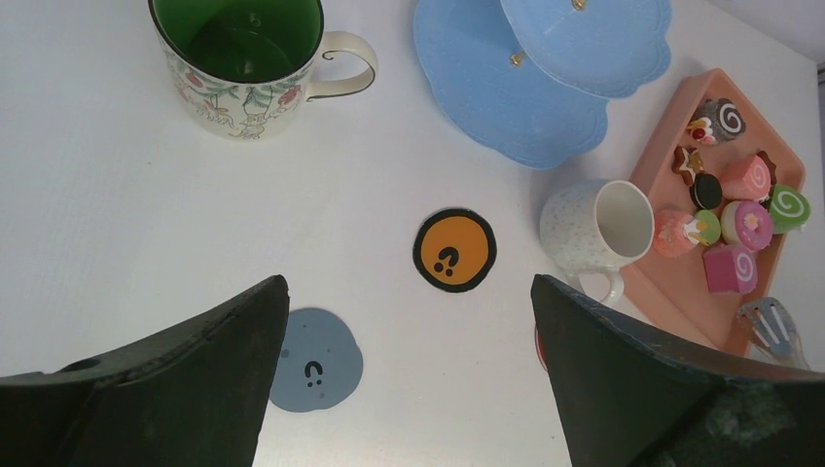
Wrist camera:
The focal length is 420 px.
Question: If the cream mug at (596, 229) and the green mug at (244, 46) were swept leftward together in the camera's view, which of the green mug at (244, 46) or the cream mug at (596, 229) would be at the back, liable to be bumped from behind?
(A) the cream mug (B) the green mug
Answer: A

Question: If this photo were printed on thin paper and held up to a light, would the cream mug at (596, 229) look to the right or left of the green mug at (244, 46) when seen from the front?
(A) left (B) right
Answer: B

Question: If the photo is rotated 90 degrees clockwise, which ends up farther left: the green mug at (244, 46) or the cream mug at (596, 229)?
(A) the green mug (B) the cream mug
Answer: B

